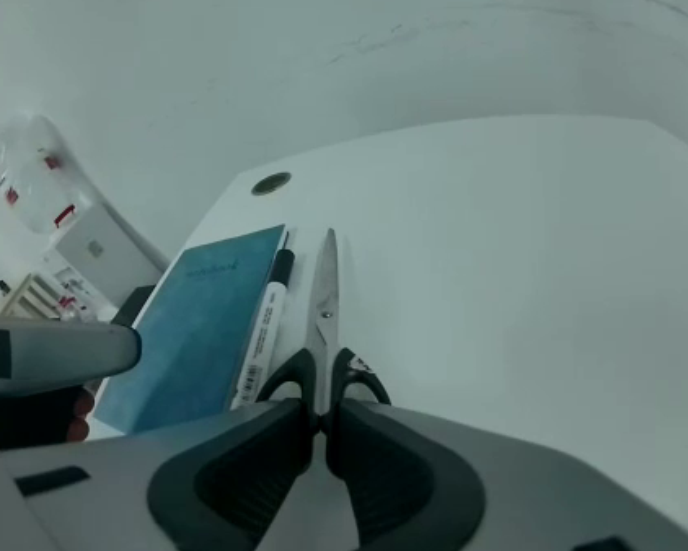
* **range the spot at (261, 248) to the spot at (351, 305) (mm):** 108
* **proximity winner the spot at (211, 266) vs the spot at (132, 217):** spot at (211, 266)
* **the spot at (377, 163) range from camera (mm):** 316
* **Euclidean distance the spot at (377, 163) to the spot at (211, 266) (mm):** 245
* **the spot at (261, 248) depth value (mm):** 223
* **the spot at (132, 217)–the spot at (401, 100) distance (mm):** 1048
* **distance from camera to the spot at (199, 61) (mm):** 434
